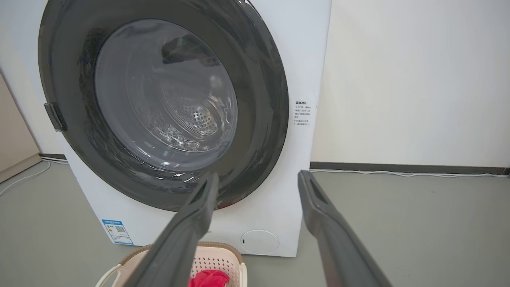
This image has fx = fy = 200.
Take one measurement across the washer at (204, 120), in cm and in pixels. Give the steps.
Actual span ~ 52.8 cm
Opposite edges: (46, 110), (313, 128)
Span in the image = sqrt((313 - 46)**2 + (128 - 110)**2) = 268 px
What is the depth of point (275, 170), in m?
0.426
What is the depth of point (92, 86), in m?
0.387
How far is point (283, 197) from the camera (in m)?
0.462
